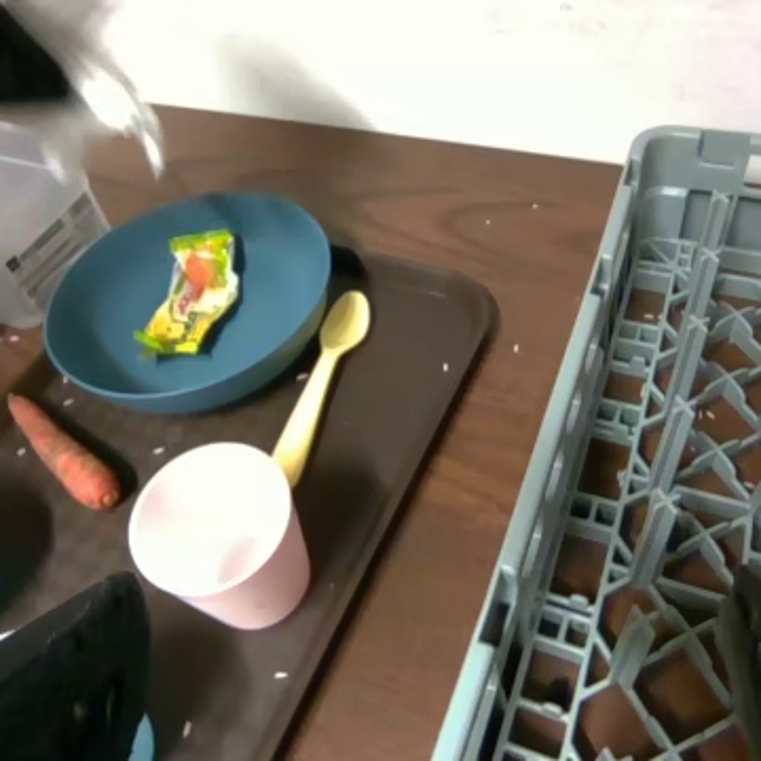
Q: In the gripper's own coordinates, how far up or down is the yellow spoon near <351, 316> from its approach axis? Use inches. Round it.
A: It's 4 in down in the gripper's frame.
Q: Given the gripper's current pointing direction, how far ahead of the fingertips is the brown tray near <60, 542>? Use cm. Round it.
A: Looks like 26 cm.
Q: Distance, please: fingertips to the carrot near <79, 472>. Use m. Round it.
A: Around 0.38 m, I'd say.
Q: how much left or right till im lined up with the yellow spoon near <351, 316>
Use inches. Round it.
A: Approximately 2 in left.
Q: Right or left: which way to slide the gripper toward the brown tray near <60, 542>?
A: It's left for the brown tray near <60, 542>.
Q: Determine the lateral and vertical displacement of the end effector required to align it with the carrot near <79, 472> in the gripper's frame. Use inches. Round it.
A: It's 8 in left and 6 in down.
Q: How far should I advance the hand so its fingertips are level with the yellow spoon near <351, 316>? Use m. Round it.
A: Roughly 0.39 m ahead of the tips.
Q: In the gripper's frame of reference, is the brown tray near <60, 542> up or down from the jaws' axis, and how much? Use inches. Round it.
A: The gripper should go 8 in down.
